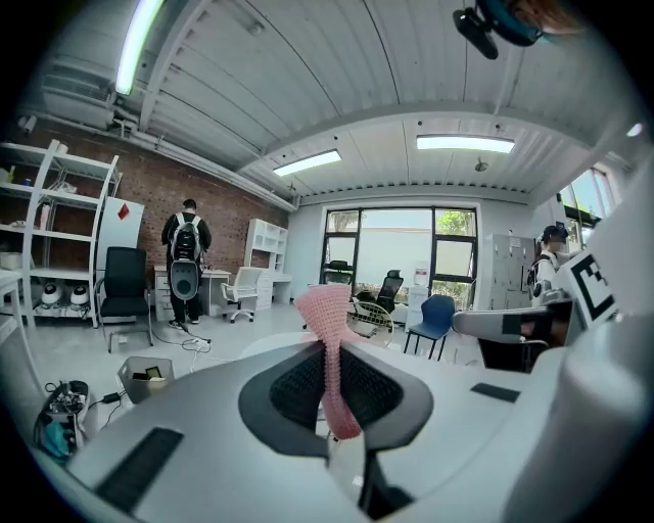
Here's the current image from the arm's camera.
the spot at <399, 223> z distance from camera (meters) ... 3.21
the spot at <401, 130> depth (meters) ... 1.55
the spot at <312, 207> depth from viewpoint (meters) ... 3.93
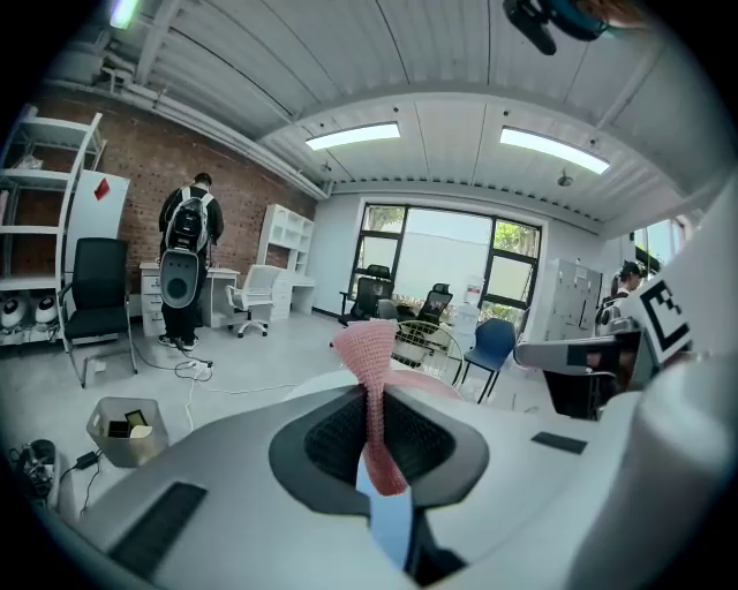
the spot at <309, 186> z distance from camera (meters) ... 2.79
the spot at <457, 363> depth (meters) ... 2.37
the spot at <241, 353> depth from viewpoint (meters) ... 1.46
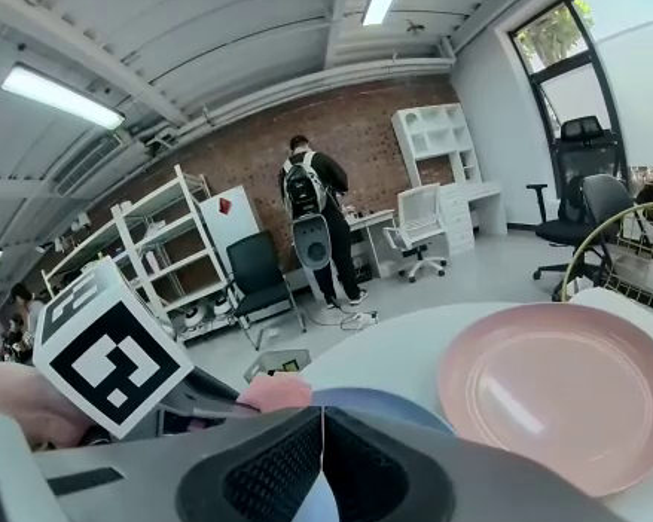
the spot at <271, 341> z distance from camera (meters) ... 1.96
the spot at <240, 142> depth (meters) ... 2.74
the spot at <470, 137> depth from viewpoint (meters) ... 2.66
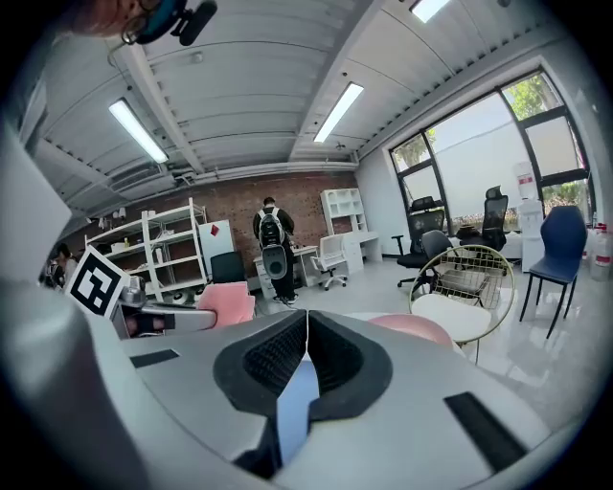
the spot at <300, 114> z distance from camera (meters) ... 1.88
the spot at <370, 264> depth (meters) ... 3.10
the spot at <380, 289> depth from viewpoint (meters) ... 1.88
